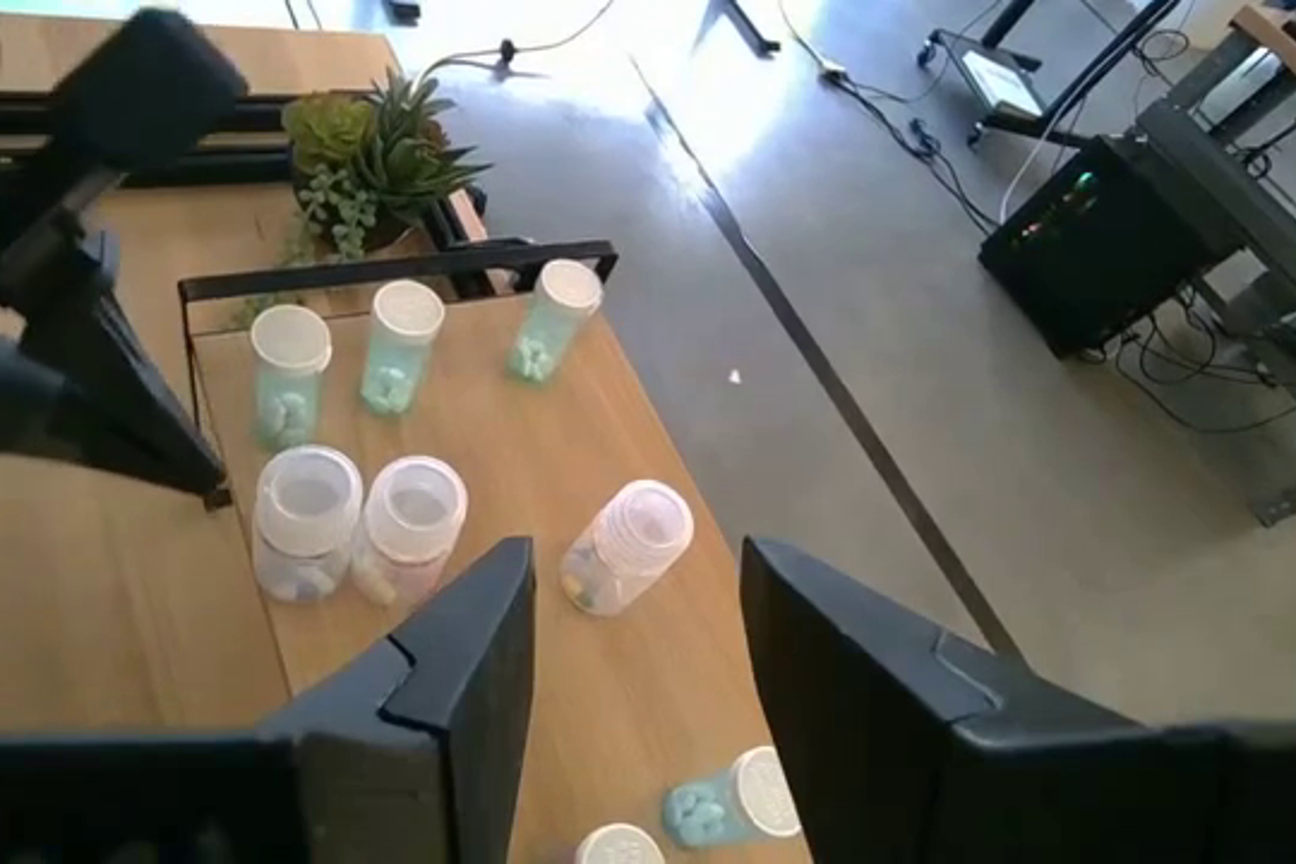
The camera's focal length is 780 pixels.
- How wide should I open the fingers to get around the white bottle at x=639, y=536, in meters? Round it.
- ~0.03m.
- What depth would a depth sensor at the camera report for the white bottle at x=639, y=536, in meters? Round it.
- ~0.28m.
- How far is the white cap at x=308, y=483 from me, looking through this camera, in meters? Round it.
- ~0.25m.
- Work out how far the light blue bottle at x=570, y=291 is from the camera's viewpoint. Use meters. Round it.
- ~0.32m.
